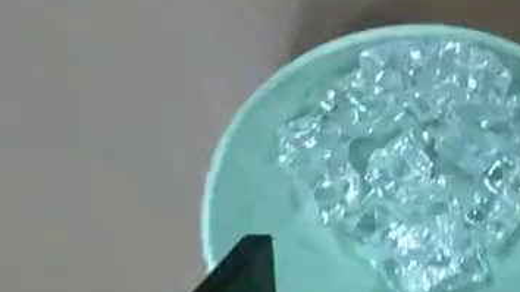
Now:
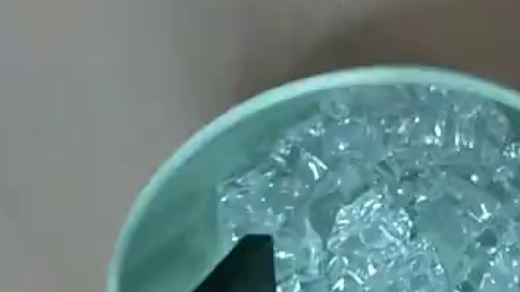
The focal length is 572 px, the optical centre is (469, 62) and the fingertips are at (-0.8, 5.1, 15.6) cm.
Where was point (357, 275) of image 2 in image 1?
[388, 204]
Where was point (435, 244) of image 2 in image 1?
[451, 180]
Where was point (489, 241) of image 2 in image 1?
[496, 175]
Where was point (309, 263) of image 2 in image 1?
[349, 195]
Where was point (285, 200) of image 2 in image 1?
[330, 140]
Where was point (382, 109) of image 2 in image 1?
[410, 61]
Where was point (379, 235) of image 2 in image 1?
[406, 170]
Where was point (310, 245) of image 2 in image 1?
[350, 180]
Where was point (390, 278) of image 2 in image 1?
[414, 206]
